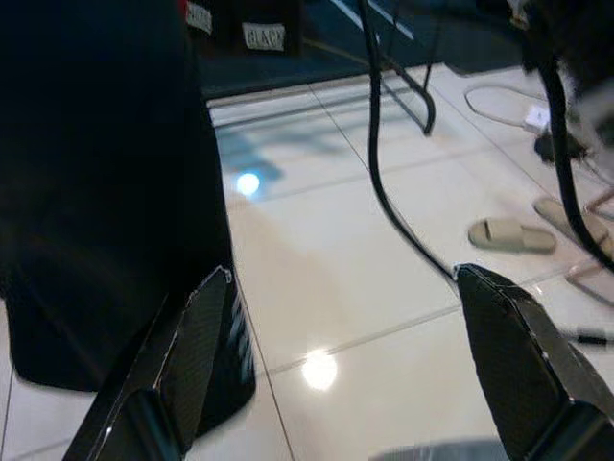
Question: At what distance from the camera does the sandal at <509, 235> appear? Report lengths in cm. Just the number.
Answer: 92.3

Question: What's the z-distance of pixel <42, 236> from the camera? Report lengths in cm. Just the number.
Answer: 9.2

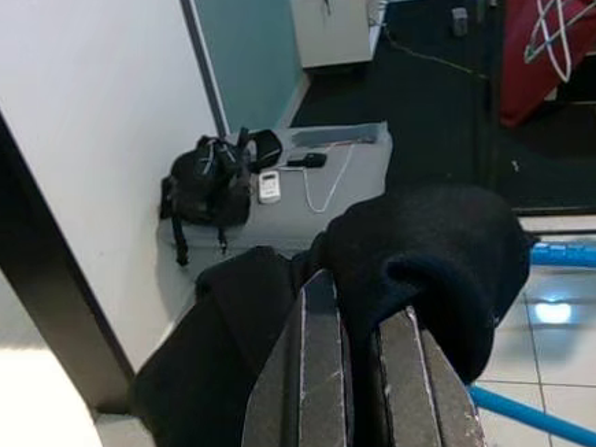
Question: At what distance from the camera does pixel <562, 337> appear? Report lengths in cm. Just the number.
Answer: 121.2

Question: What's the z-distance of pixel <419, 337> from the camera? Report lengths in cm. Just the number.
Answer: 8.1

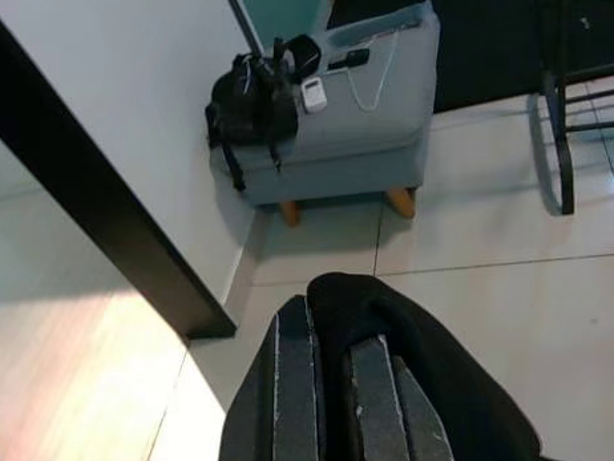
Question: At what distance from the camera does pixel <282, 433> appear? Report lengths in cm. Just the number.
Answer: 7.0

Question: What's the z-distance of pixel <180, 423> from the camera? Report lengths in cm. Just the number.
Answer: 110.8

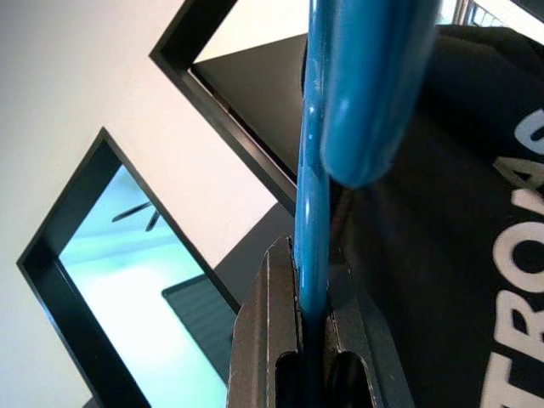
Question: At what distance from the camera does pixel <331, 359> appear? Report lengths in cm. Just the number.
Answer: 6.8

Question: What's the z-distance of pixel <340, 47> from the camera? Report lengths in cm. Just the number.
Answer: 4.4

